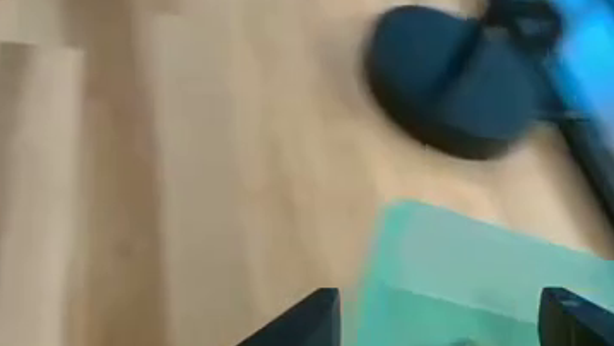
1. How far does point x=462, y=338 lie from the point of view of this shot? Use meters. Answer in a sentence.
In camera coordinates, point x=462, y=338 has a depth of 0.306 m.
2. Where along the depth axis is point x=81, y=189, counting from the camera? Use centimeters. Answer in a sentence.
The range from the camera to point x=81, y=189 is 30.9 cm.
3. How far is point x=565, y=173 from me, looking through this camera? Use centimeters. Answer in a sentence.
The camera is separated from point x=565, y=173 by 42.7 cm.
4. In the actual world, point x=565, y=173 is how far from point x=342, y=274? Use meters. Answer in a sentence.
The distance from point x=565, y=173 to point x=342, y=274 is 0.227 m.
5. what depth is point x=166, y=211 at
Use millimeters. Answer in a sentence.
The depth of point x=166, y=211 is 313 mm.
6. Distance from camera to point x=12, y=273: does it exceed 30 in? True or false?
false
